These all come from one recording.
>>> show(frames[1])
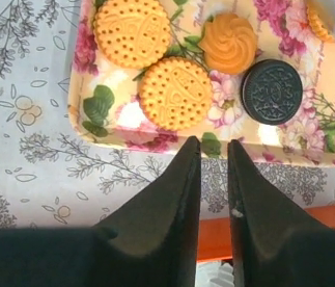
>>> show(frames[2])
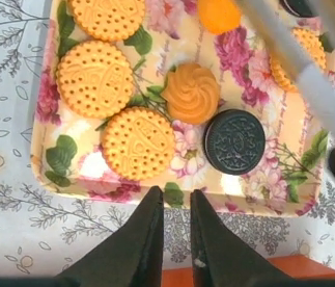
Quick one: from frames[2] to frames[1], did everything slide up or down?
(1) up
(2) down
(1) up

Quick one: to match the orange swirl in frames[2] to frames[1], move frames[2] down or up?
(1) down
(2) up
(2) up

